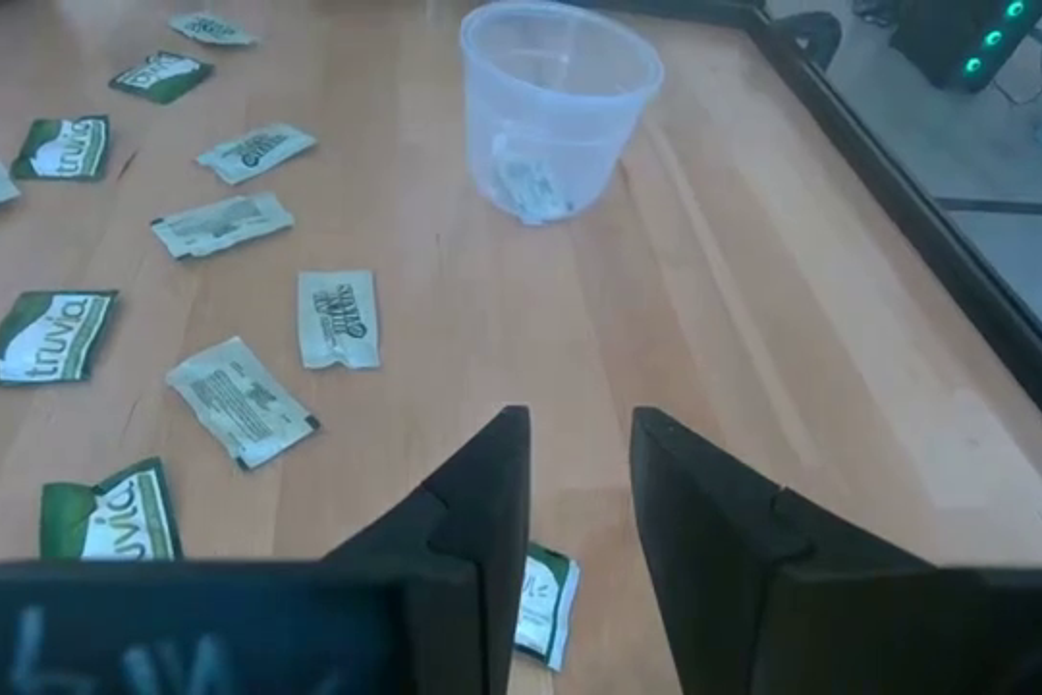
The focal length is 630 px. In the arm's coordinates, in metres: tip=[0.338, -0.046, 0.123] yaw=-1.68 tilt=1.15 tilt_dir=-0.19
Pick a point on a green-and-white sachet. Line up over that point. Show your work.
Green-and-white sachet: pixel (53, 327)
Spot straight below the gripper: (484, 687)
Gap right in the image ~ -0.187 m
Gap up in the image ~ 0.122 m
Image right, in the arm's axes = (cos(yaw), sin(yaw)) = (cos(-1.68), sin(-1.68)) = (-0.109, -0.994)
Image up, in the arm's axes = (-sin(yaw), cos(yaw)) = (0.994, -0.109)
Move = gap right * image right + gap up * image up = -0.187 * (-0.109, -0.994) + 0.122 * (0.994, -0.109) = (0.142, 0.173) m
Target = tip + move = (0.338, -0.046) + (0.142, 0.173) = (0.480, 0.127) m
Length of the move = sqrt(0.142**2 + 0.173**2) = 0.224 m
Lined up already (within 0.02 m)? 0.224 >= 0.02, so no
